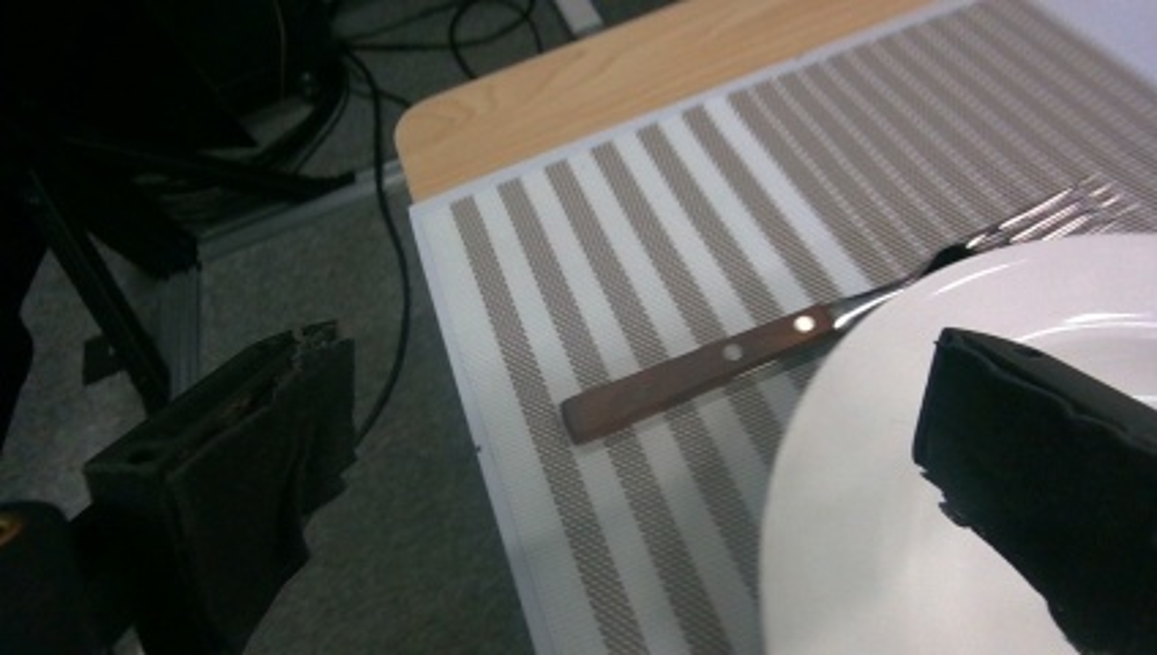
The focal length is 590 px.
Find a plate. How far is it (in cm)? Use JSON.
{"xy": [885, 579], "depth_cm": 14.9}
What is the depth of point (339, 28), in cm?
141.8
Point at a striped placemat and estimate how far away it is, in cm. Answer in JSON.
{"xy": [757, 203], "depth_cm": 24.3}
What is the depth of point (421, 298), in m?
1.012
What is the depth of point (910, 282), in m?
0.214
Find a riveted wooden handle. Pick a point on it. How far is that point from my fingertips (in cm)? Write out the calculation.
Where the fingertips would meet: at (628, 367), depth ≈ 11.4 cm
Riveted wooden handle: at (664, 386), depth ≈ 20.0 cm
Ahead = object depth - fingertip depth = 20.0 - 11.4 = 8.6 cm
Right of the fingertips ≈ 1.9 cm
Down from the fingertips ≈ 1.2 cm
Distance = sqrt(ahead^2 + right^2 + down^2) = sqrt(8.6^2 + 1.9^2 + 1.2^2) = 8.9 cm
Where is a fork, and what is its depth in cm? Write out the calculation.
Position in the image: (1090, 206)
Edges: (568, 427), (1119, 194)
Span in the image = sqrt((1119 - 568)^2 + (427 - 194)^2) = 598 px
Actual span ≈ 22.2 cm
Distance = focal length * actual span / span in the image = 590 * 22.2 / 598 = 21.9 cm
